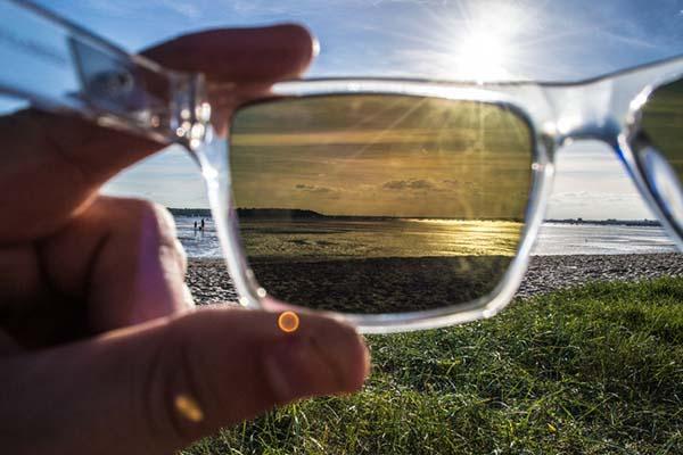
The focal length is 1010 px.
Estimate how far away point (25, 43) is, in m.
0.14
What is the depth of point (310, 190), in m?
0.19
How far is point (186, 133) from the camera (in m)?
0.16
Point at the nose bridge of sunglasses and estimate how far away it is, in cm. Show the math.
Pixel: (585, 113)
Edges: (550, 102), (623, 122)
Size in the image = √((623 - 550)² + (122 - 102)²) = 76 px
Real size ≈ 1.4 cm
Distance from the camera = focal length × real size / size in the image = 1010 × 1.4 / 76 = 18.6 cm
